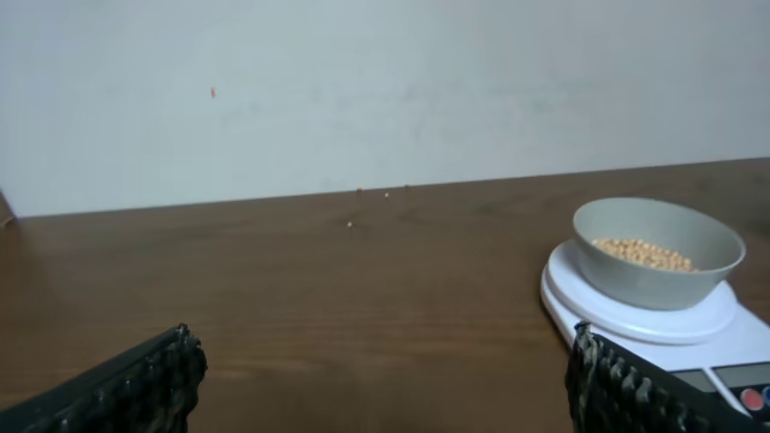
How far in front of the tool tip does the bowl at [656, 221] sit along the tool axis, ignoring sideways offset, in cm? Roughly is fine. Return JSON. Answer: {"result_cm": 25}
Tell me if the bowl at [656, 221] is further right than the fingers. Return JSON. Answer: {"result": true}
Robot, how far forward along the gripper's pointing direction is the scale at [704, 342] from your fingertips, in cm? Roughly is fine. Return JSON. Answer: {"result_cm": 15}
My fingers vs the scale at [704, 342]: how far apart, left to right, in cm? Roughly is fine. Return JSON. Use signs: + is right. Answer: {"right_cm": 24}
